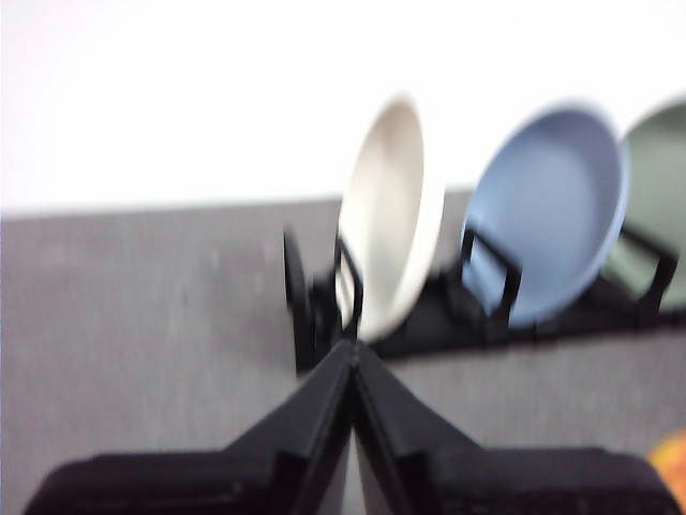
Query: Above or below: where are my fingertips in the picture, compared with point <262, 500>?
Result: Above.
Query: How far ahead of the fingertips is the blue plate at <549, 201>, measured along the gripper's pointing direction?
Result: 34.1 centimetres.
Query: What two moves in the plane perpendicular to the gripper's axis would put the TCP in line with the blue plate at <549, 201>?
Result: 18.4 centimetres to the right, 3.9 centimetres down.
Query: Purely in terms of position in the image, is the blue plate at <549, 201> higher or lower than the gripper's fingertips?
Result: Higher.
